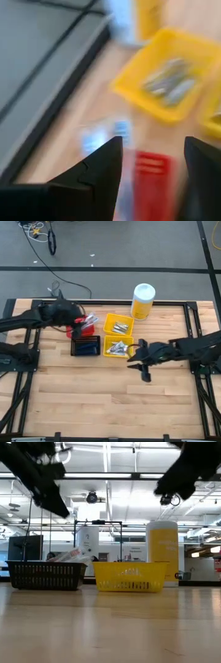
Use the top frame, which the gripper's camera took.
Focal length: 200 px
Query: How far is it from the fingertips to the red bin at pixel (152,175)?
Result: It's 15.6 centimetres.
